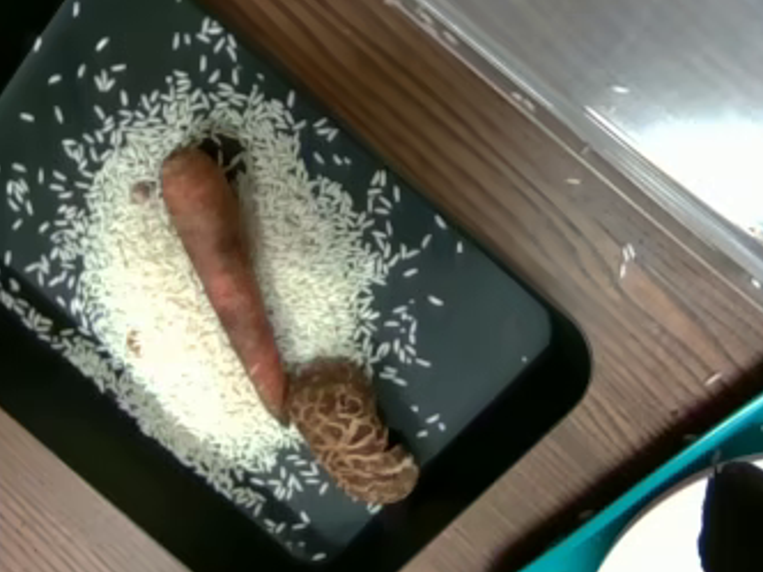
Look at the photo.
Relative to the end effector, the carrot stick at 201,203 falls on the left.
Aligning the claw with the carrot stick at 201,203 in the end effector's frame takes 0.058 meters left and 0.050 meters down.
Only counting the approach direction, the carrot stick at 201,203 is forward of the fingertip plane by 0.200 meters.
